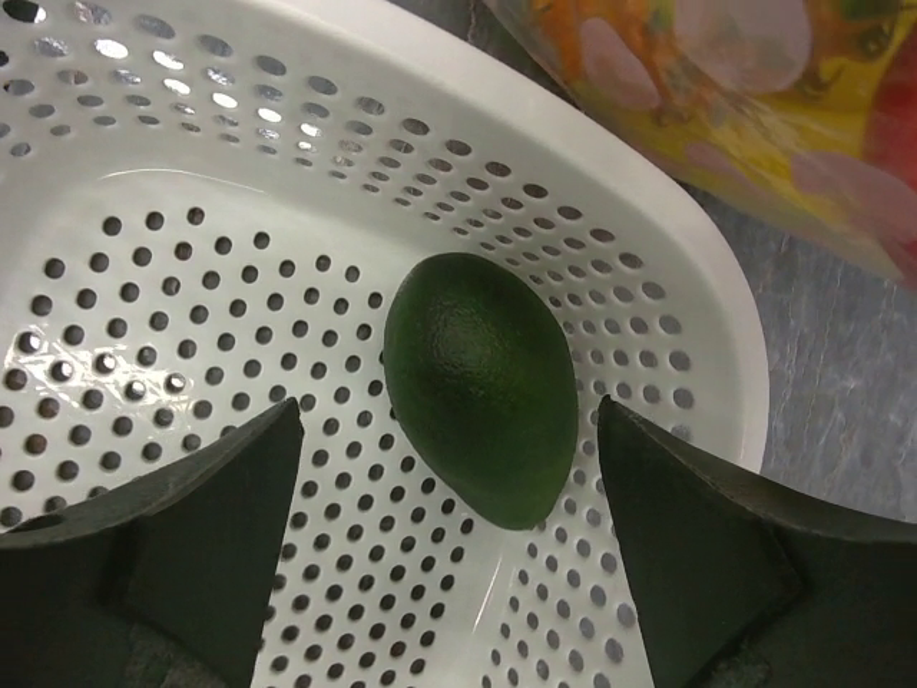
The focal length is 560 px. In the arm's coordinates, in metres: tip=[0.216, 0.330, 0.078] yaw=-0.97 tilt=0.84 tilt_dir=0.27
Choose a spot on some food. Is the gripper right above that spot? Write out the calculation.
Food: pixel (479, 366)
Going straight down, the gripper lands at: (433, 413)
Error right in the picture ≈ 0.012 m
Error up in the picture ≈ 0.014 m
Picture right, in the arm's axes = (cos(yaw), sin(yaw)) = (cos(-0.97), sin(-0.97)) = (0.565, -0.825)
Picture up, in the arm's axes = (-sin(yaw), cos(yaw)) = (0.825, 0.565)
Move = error right × picture right + error up × picture up = 0.012 × (0.565, -0.825) + 0.014 × (0.825, 0.565) = (0.018, -0.002) m
Target = tip + move = (0.216, 0.330) + (0.018, -0.002) = (0.234, 0.328) m
Length of the move = √(0.018² + (-0.002)²) = 0.018 m
Lined up (within 0.02 m)? 0.018 < 0.02, so yes
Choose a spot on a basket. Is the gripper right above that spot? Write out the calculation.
Basket: pixel (231, 172)
Going straight down, the gripper lands at: (433, 413)
Error right in the picture ≈ -0.053 m
Error up in the picture ≈ 0.074 m
Picture right, in the arm's axes = (cos(yaw), sin(yaw)) = (cos(-0.97), sin(-0.97)) = (0.565, -0.825)
Picture up, in the arm's axes = (-sin(yaw), cos(yaw)) = (0.825, 0.565)
Move = error right × picture right + error up × picture up = -0.053 × (0.565, -0.825) + 0.074 × (0.825, 0.565) = (0.031, 0.086) m
Target = tip + move = (0.216, 0.330) + (0.031, 0.086) = (0.247, 0.416) m
Length of the move = √(0.031² + 0.086²) = 0.091 m
Lined up (within 0.02 m)? 0.091 ≥ 0.02, so no
